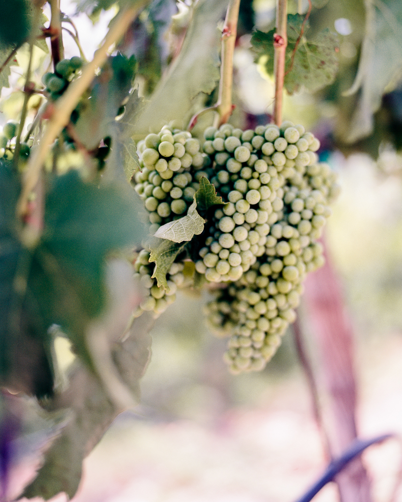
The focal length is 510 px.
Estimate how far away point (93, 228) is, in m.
0.25
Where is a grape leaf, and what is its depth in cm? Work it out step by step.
Position in the image: (304, 58)
Edge pixels: (251, 39), (336, 69)
Apparent size = √((336 - 251)² + (69 - 39)²) = 90 px
Physical size ≈ 7.4 cm
Distance from the camera = focal length × physical size / apparent size = 510 × 7.4 / 90 = 41.9 cm
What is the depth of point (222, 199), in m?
0.34
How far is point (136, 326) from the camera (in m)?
0.39
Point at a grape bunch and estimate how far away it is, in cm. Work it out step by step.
Position in the image: (252, 232)
Edge pixels: (239, 371), (259, 126)
Apparent size = √((259 - 239)² + (371 - 126)²) = 246 px
Physical size ≈ 18.1 cm
Distance from the camera = focal length × physical size / apparent size = 510 × 18.1 / 246 = 37.5 cm
